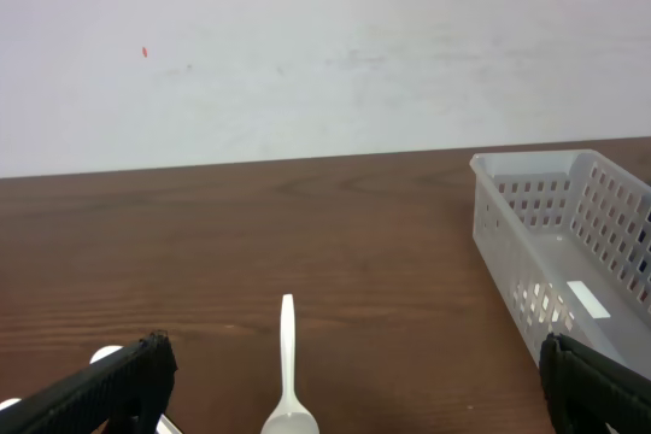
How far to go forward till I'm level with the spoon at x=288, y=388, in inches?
4.8 in
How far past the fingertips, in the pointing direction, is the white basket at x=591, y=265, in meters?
0.242 m
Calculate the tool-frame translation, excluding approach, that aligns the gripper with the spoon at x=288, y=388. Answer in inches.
1.7 in to the left and 6.1 in down
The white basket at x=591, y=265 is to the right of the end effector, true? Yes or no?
yes
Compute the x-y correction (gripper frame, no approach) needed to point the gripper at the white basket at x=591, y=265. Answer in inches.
8.9 in to the right and 5.1 in down
